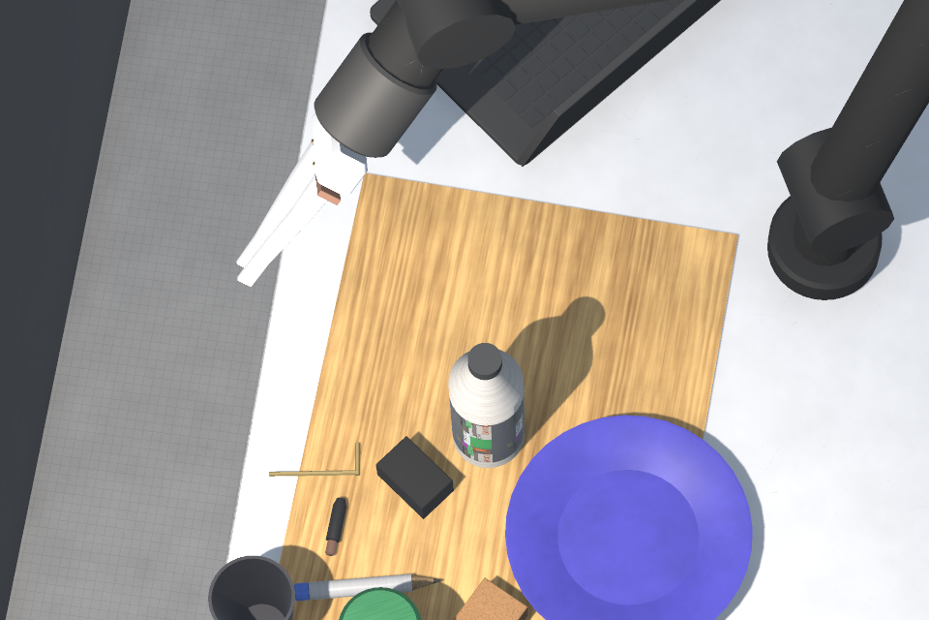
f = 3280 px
Input: how far away is the bottle at <487, 406> from the camera in this shot
Use m. Digits only.
Output: 2.89
Input: If I'm looking through this camera, how far away is the box at <414, 477>? Use m. Digits only.
Output: 3.00
Input: i need the depth for the marker at <358, 586>
Use m. Digits only.
Output: 2.98
